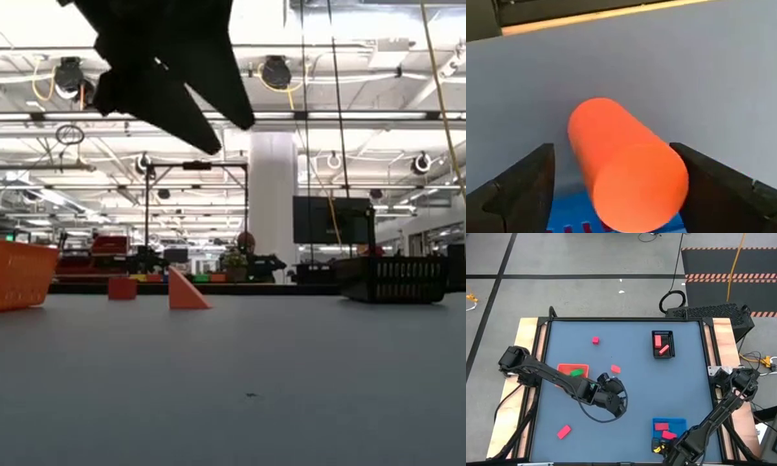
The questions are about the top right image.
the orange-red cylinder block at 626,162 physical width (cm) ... 2.6
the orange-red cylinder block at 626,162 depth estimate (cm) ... 8.0
